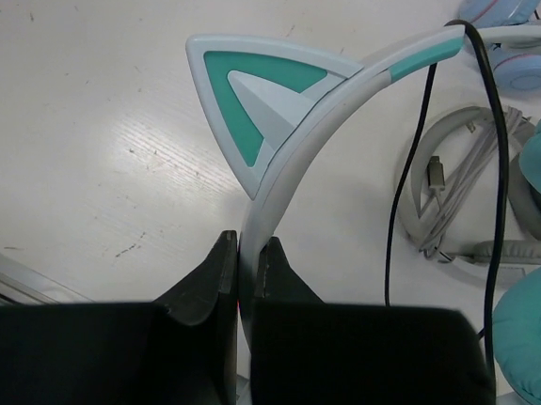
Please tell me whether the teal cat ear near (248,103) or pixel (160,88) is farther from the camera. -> pixel (160,88)
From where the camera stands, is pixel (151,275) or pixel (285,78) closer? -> pixel (285,78)
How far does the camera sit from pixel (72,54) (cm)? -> 40.0
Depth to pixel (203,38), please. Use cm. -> 11.0
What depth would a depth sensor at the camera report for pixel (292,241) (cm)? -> 41.6
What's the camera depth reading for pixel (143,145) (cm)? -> 40.3
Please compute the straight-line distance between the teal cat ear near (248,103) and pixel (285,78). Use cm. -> 1.4
